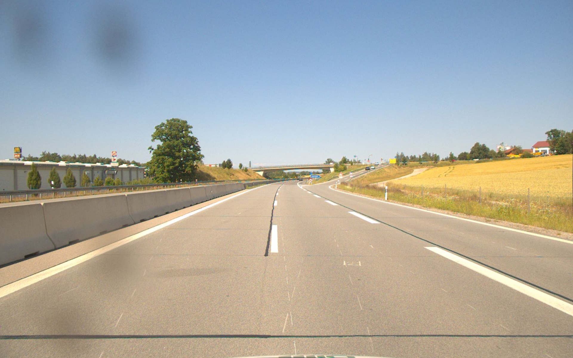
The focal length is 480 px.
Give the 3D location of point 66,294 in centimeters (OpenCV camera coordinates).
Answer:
(-295, 149, 632)

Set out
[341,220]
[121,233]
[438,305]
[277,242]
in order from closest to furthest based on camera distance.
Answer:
[438,305] < [277,242] < [121,233] < [341,220]

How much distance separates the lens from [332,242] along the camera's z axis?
11.7m

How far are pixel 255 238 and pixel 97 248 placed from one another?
148 inches

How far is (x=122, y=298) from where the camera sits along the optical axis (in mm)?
6147

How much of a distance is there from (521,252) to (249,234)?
6.70 meters

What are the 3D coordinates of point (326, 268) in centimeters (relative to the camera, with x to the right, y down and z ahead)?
(60, 151, 828)

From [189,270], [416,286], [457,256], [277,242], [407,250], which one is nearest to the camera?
[416,286]

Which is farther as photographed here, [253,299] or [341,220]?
[341,220]

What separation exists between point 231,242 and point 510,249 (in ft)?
20.7

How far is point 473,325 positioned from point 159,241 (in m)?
8.29

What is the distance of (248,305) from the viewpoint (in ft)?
19.0

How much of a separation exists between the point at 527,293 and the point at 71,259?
7.76 m

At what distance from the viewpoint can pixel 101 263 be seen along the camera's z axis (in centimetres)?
859

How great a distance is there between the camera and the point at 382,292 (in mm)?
6618

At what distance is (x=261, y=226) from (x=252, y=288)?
8698 millimetres

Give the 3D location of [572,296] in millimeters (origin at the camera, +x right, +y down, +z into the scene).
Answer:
(3700, 1508, 6338)

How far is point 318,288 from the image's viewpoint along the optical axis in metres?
6.75

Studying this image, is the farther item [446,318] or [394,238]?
[394,238]

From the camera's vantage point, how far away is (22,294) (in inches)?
248

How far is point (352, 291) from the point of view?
6635 mm

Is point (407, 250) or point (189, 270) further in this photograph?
point (407, 250)

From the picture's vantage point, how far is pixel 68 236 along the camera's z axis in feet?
37.6
